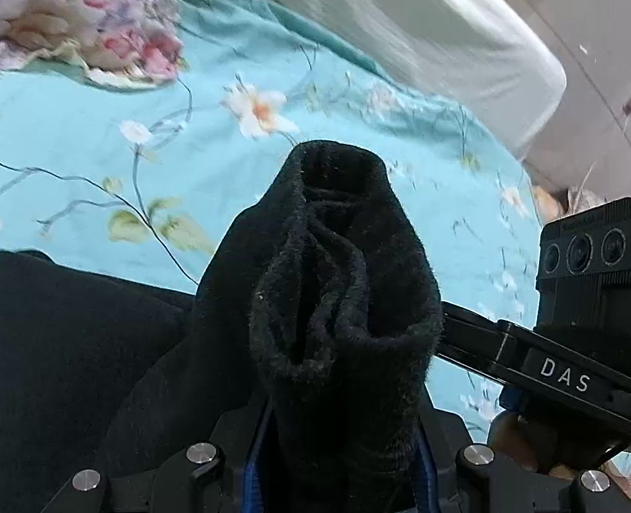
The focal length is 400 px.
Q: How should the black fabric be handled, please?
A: Grip it gently and avoid snagging it.
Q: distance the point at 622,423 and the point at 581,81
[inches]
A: about 57.0 inches
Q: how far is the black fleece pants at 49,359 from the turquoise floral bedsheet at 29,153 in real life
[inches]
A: about 7.5 inches
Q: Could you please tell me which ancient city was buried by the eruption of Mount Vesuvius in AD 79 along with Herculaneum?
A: The Roman city of Pompeii was buried by that eruption.
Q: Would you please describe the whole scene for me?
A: A gripper is holding a bunched-up piece of soft black fabric above a light blue sheet printed with flowers and branches. A ruffled floral item lies at the top left, and part of a tiled floor shows at the top right. A black device marked "DAS" is visible on the right.
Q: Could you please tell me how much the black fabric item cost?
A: The photo can't show its price.
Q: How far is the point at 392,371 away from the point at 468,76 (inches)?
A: about 32.7 inches
